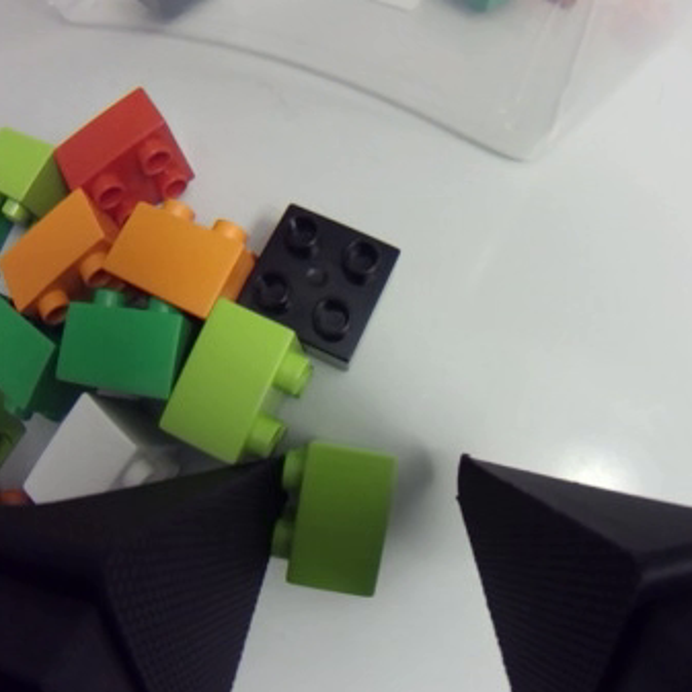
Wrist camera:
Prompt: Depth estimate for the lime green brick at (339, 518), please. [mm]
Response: I'd estimate 91 millimeters.

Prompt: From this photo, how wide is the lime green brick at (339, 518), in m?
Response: Somewhere near 0.020 meters.

